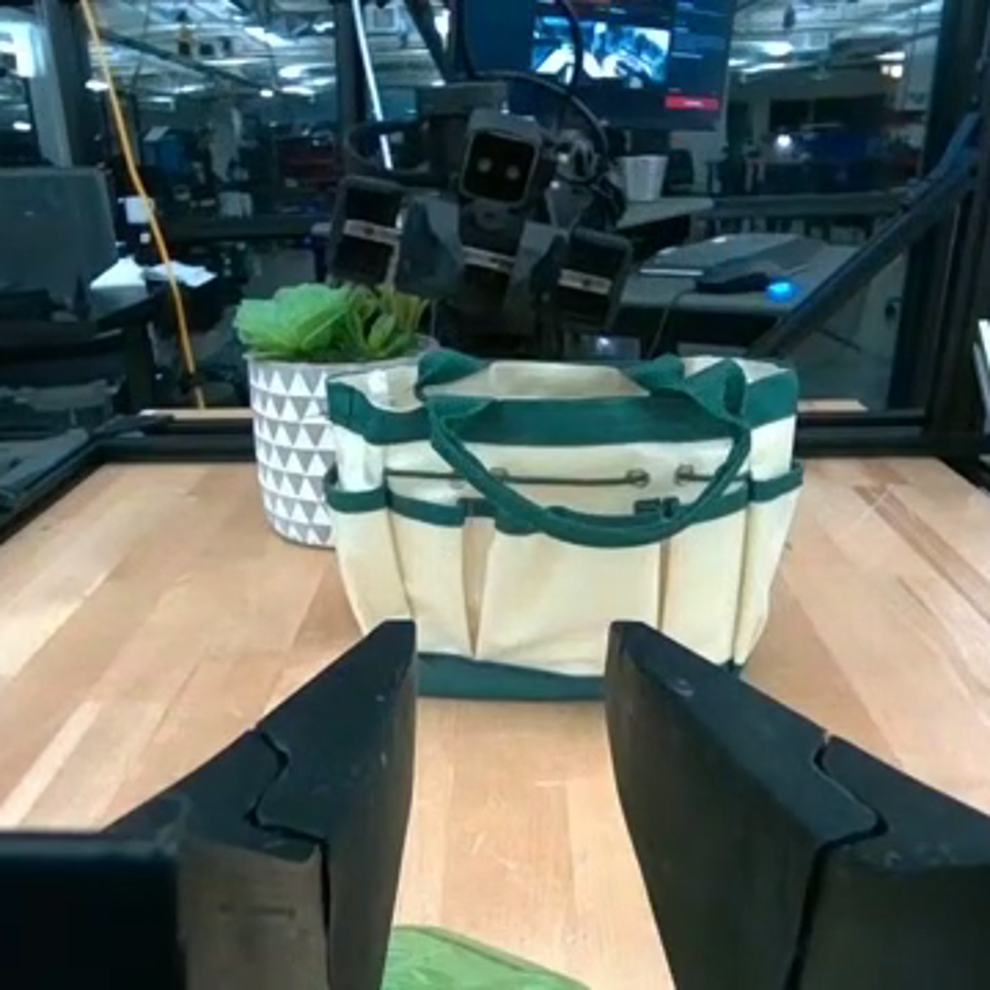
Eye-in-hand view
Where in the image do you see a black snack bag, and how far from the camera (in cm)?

I can't answer that: there isn't a black snack bag in the photo.

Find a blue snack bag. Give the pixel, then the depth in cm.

I'd need a view that shows the blue snack bag, and this one doesn't.

